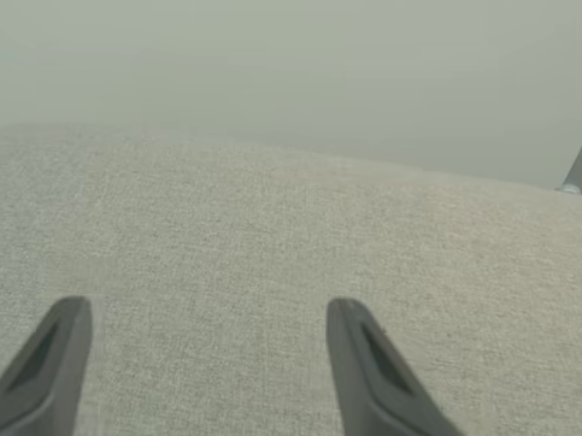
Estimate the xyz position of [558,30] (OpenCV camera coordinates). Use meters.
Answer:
(0.294, -0.207, 0.731)

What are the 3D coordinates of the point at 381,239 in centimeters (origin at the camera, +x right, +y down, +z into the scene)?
(5.3, 1.3, 36.6)

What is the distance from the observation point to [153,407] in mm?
230

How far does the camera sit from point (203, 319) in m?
0.278

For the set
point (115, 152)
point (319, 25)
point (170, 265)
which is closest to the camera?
point (170, 265)

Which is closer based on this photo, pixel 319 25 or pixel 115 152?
pixel 115 152

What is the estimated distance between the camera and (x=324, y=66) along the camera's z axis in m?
0.748

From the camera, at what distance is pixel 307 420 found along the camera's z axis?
0.785 ft

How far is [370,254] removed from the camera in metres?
0.349

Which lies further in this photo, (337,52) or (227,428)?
(337,52)

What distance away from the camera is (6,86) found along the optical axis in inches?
29.60

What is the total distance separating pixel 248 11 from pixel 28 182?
421 millimetres

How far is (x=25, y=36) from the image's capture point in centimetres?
72.2

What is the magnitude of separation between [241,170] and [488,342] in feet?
0.680

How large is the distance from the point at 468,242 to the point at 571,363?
3.99 inches

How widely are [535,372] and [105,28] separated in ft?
2.072

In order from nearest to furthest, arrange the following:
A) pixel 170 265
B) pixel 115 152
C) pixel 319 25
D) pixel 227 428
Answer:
pixel 227 428 → pixel 170 265 → pixel 115 152 → pixel 319 25

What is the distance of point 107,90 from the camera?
757 millimetres

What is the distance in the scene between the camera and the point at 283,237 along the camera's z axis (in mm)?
350

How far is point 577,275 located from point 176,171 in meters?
0.257

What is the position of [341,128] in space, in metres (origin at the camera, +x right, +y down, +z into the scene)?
(0.061, -0.114, 0.785)

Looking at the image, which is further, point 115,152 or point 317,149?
point 317,149

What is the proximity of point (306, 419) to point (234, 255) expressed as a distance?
114mm
